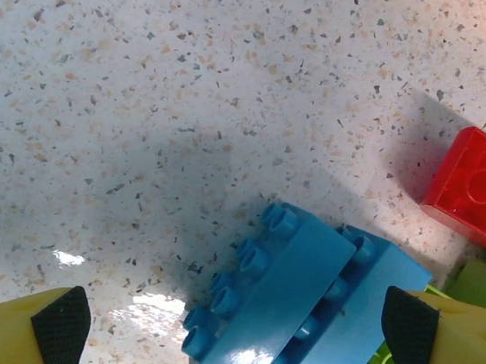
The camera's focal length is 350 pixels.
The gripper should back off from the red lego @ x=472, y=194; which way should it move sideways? left
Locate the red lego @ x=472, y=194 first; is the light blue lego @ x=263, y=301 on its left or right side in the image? left
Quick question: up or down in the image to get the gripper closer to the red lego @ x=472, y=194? up
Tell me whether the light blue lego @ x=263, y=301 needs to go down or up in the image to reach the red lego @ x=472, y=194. up
